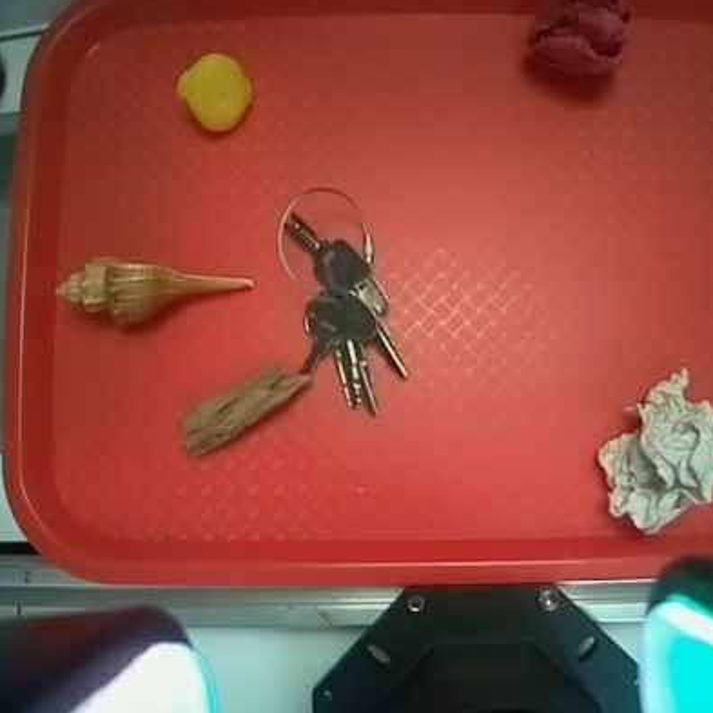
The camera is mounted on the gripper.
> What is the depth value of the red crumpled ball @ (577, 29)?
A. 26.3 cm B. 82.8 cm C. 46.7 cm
A.
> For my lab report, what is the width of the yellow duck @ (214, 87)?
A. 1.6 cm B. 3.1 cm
B.
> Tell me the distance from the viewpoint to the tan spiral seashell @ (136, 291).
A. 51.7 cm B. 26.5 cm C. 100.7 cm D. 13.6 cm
B.
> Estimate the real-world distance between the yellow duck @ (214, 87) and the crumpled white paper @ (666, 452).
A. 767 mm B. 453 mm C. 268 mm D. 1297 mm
C.
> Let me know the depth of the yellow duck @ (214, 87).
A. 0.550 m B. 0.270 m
B.
